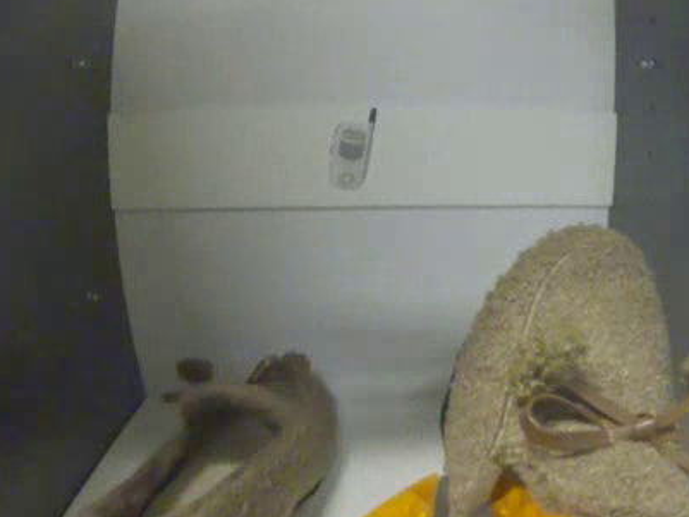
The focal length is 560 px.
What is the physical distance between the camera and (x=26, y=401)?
0.248 meters

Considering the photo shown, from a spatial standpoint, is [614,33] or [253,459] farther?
[614,33]

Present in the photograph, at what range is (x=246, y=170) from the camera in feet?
1.203

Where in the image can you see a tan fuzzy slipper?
(574, 389)

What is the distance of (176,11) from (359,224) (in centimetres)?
21.5

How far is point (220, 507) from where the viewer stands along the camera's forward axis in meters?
0.185

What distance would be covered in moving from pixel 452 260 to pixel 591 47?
19.9 cm

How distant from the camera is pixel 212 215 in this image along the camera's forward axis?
37.4 centimetres

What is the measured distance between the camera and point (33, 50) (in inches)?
9.80

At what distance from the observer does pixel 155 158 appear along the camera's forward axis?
14.40 inches

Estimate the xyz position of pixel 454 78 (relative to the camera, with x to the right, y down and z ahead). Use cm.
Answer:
(6.8, -13.7, 34.9)

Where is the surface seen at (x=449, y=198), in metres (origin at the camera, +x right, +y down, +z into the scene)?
(0.069, -0.046, 0.367)

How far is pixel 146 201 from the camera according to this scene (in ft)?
1.223

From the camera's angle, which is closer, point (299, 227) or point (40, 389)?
point (40, 389)

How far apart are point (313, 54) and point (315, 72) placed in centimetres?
1.5

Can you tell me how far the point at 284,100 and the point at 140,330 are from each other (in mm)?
215

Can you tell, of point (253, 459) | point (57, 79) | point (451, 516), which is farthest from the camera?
point (57, 79)

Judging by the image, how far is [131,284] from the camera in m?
0.390
